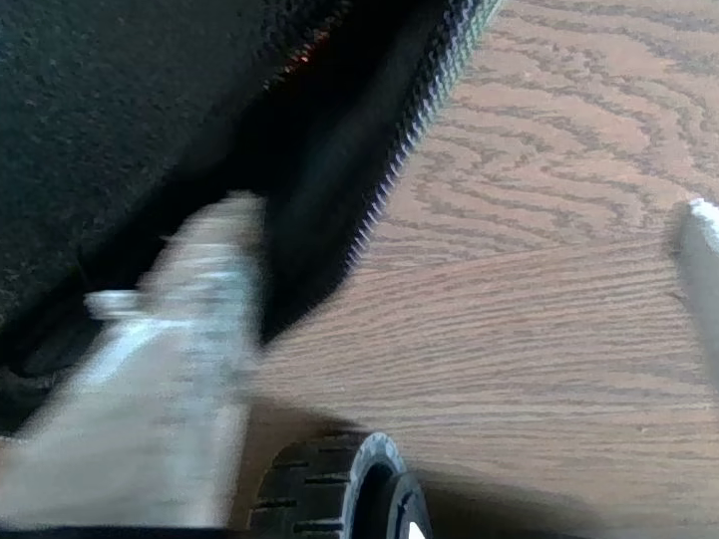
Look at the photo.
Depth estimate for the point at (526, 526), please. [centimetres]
That's 43.5 cm.
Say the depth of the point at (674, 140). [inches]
The camera is 9.4 in from the point at (674, 140).
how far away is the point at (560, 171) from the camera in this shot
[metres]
0.256 m.
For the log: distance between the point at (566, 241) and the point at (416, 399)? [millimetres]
Just about 132 mm.
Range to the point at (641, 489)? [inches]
The point at (641, 489) sits about 15.2 in away.
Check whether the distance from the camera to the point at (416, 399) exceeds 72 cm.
No
